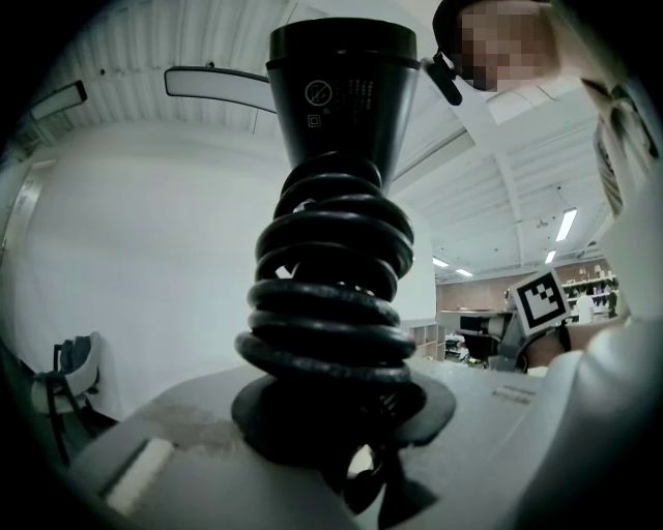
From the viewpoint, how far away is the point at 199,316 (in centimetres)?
73.0

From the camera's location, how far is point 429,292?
73.31 inches

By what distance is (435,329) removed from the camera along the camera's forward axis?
62.85 inches

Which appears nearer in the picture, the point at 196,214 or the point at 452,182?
the point at 196,214

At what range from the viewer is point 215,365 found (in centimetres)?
69.1

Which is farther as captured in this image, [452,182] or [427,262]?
[427,262]

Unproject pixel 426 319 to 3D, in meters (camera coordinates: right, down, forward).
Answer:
(1.080, 0.608, 1.611)

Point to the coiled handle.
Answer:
[332, 312]

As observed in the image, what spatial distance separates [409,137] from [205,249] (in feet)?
5.880

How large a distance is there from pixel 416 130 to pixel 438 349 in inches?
91.60

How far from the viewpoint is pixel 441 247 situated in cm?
304.1

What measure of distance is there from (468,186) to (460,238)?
4.880ft

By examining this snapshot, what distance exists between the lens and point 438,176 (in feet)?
4.525

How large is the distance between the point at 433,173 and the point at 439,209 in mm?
727

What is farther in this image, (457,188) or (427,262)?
(427,262)

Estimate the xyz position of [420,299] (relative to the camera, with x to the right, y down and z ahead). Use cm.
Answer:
(104.9, 39.5, 172.8)

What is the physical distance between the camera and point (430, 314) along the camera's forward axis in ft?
5.918

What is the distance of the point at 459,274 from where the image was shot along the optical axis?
153.94 inches
